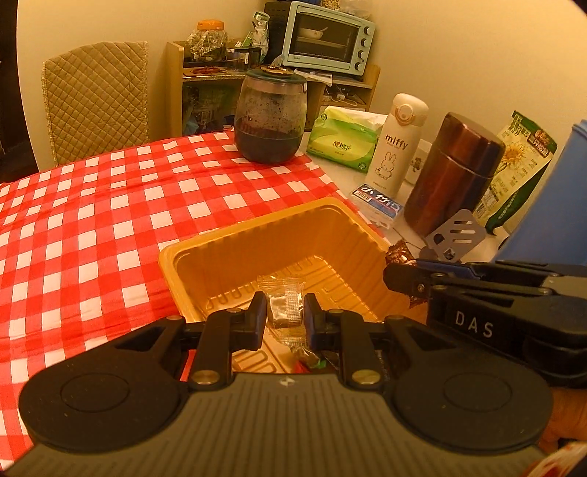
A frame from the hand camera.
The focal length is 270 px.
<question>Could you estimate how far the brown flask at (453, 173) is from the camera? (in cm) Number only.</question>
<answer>33.4</answer>
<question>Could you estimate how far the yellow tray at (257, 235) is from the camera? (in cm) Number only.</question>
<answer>27.1</answer>
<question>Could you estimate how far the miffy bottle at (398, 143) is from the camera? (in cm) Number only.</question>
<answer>39.8</answer>
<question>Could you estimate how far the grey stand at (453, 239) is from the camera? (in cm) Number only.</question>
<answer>32.0</answer>
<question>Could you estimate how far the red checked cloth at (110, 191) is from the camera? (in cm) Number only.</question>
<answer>35.8</answer>
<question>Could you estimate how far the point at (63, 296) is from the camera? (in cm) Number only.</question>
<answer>22.5</answer>
